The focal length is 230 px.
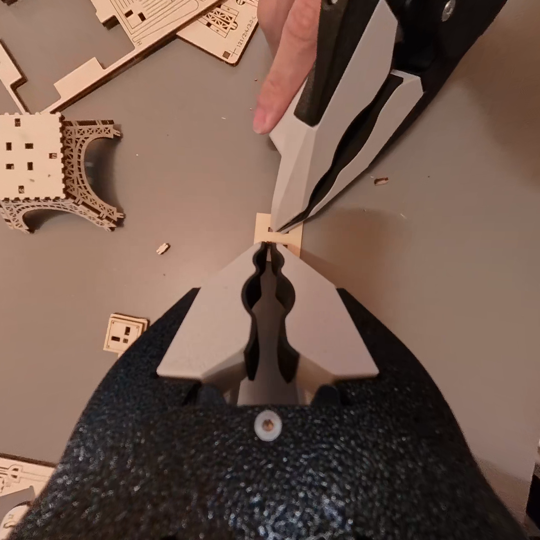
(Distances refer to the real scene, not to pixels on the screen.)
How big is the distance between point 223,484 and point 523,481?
24.5cm

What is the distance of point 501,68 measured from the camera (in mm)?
154

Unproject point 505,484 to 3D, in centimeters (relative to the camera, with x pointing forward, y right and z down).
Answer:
(15.8, 16.4, 15.0)

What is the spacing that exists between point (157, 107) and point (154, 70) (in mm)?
25

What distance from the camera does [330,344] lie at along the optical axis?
7.3cm

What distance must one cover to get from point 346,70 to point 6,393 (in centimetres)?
27.4

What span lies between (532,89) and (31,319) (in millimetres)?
377

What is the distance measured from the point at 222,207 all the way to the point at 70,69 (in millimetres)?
139

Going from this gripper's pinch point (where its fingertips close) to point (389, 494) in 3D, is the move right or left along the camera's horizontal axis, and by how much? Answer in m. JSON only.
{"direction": "right", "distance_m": 0.021}

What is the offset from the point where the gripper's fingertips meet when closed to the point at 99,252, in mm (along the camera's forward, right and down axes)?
(3, -117, 3)

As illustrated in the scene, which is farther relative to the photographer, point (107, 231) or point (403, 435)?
point (107, 231)

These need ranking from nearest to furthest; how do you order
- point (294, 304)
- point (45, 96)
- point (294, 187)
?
point (294, 304) < point (294, 187) < point (45, 96)

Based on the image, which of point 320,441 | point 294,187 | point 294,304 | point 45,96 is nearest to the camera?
point 320,441

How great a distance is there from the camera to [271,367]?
0.157m

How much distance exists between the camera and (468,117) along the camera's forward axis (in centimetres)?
15.5

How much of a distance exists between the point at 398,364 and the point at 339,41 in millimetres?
107

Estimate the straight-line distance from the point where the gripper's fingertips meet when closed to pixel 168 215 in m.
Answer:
0.073

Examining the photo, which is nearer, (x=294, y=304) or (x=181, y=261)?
(x=294, y=304)

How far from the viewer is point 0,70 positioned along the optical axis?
0.150 m

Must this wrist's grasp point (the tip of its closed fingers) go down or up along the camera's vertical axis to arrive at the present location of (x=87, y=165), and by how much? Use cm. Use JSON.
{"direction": "up", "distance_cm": 5.7}

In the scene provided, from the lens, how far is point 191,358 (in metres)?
0.068

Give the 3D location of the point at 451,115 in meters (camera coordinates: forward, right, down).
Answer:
(0.155, 0.124, -0.105)

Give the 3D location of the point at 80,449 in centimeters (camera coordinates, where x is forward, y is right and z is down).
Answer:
(4.9, -4.1, 3.9)

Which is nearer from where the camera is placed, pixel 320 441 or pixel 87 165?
pixel 320 441

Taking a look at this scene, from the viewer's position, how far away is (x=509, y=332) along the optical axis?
6.18 inches

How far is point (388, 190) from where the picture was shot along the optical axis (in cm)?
15.6

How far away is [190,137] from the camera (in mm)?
155
